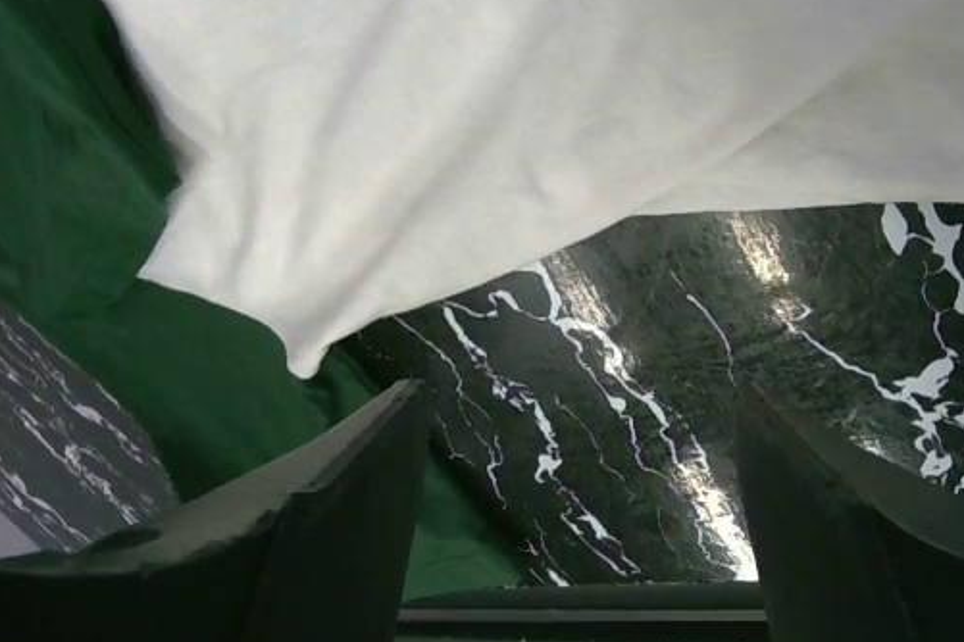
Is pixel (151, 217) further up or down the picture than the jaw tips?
Up
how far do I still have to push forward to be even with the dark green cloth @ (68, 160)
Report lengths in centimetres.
15.8 cm
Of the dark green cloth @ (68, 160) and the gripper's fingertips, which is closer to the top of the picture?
The dark green cloth @ (68, 160)
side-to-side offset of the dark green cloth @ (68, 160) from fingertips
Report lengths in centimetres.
Left: 20.8 cm
